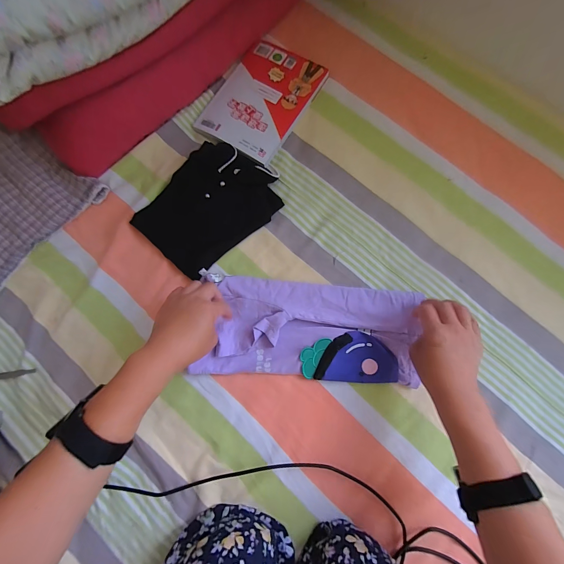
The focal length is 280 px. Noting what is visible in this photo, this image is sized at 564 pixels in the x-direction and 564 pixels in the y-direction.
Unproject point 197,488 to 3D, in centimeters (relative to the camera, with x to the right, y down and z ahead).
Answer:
(-13.1, 31.8, 42.6)

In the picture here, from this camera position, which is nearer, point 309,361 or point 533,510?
point 533,510

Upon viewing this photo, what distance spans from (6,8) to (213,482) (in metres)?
0.66

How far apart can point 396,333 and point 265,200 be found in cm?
32.6

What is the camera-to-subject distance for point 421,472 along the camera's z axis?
1.403 ft

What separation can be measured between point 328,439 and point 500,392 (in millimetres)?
288

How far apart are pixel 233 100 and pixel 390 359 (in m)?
0.56

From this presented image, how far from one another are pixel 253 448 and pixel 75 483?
0.25 m

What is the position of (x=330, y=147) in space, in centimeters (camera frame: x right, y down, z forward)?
(9.3, -25.9, 53.0)

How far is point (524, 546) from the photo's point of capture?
253 millimetres

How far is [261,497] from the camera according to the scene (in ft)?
1.39

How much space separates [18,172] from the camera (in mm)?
500

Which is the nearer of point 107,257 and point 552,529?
point 552,529

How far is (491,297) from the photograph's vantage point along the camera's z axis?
471mm

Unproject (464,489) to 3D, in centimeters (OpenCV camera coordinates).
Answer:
(20.8, 23.7, 31.6)

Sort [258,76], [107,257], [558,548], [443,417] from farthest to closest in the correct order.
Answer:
[258,76]
[107,257]
[443,417]
[558,548]

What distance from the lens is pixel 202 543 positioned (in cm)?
36.5

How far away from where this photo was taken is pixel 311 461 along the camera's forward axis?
0.43m

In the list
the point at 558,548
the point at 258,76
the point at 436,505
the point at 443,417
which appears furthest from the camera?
the point at 258,76

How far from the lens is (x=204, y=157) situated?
0.51 meters

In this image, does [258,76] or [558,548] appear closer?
[558,548]

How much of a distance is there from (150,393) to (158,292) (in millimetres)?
210

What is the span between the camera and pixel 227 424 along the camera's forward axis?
44.7cm
